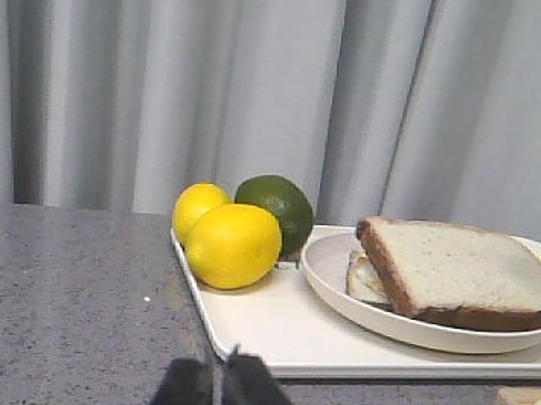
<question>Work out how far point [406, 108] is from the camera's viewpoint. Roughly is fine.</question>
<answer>74 cm</answer>
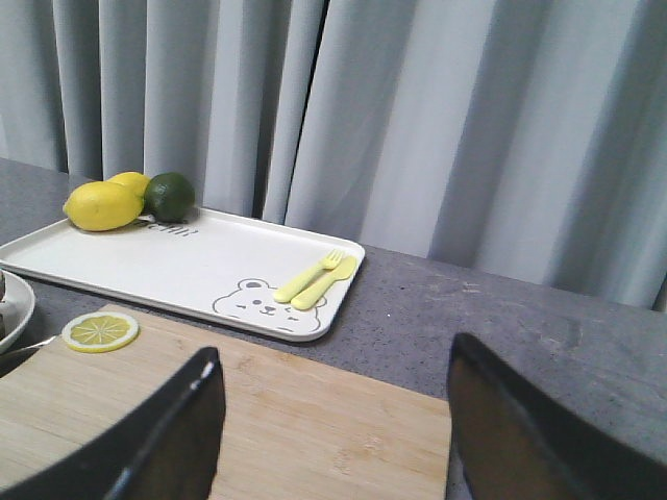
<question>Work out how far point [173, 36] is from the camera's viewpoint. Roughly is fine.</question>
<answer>76 cm</answer>
